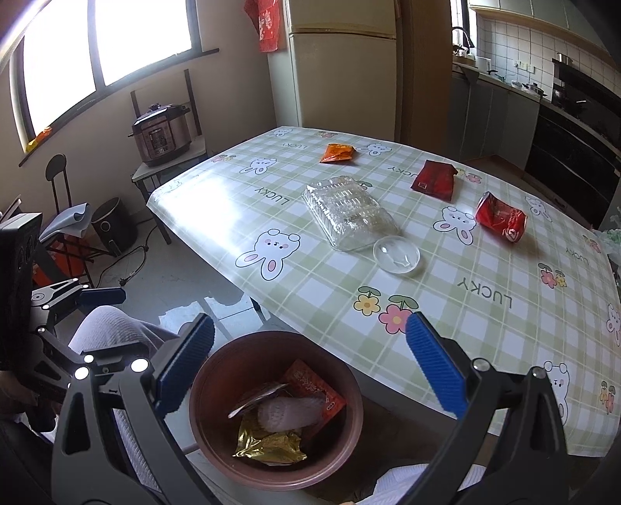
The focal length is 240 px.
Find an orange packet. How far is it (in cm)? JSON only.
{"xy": [338, 153], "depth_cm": 55.7}
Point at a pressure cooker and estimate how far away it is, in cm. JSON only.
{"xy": [162, 133], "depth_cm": 79.9}
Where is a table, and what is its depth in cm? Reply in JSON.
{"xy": [446, 311], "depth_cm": 24.9}
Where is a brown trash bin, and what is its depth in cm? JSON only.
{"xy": [209, 418], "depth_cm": 28.9}
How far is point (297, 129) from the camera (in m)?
0.797
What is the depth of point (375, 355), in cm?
22.7
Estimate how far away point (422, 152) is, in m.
0.582
